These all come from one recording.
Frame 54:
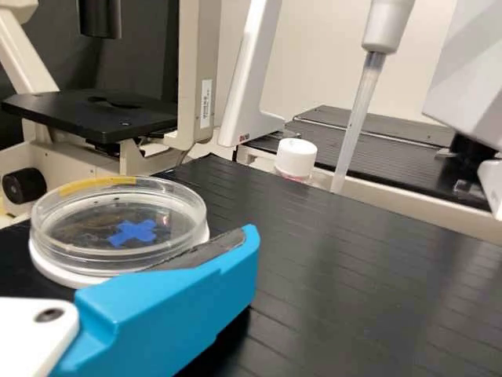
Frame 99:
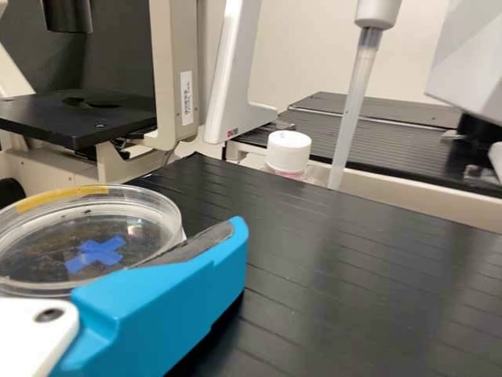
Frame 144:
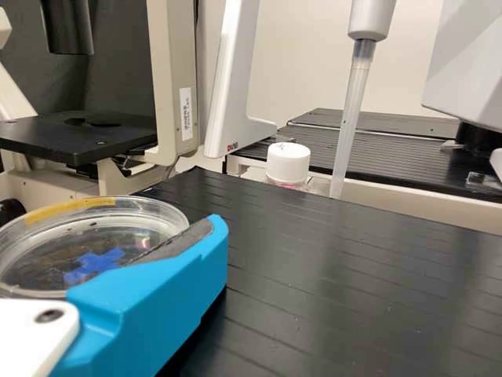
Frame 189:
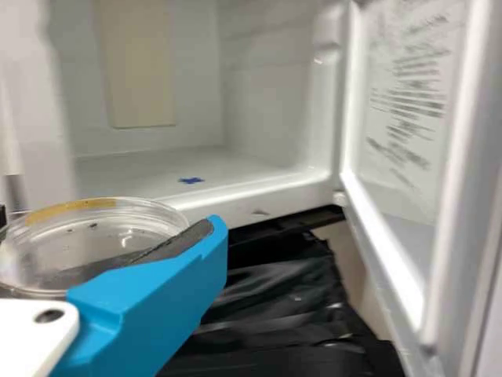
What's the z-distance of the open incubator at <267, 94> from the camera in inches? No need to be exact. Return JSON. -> {"result_in": 19}
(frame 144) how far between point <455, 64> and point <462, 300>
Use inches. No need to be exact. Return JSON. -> {"result_in": 13}
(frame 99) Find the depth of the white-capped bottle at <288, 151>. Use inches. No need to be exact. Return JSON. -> {"result_in": 12}
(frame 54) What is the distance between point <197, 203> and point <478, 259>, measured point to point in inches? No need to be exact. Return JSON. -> {"result_in": 8}
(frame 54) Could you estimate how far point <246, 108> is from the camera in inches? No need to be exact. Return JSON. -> {"result_in": 15}
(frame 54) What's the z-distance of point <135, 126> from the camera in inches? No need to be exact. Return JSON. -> {"result_in": 13}
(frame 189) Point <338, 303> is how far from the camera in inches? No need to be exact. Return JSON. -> {"result_in": 14}
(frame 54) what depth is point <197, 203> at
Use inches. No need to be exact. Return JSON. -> {"result_in": 9}
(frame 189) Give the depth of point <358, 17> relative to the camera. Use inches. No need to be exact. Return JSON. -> {"result_in": 14}
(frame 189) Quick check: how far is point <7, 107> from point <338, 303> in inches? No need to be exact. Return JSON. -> {"result_in": 12}
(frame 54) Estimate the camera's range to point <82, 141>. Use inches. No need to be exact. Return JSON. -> {"result_in": 16}
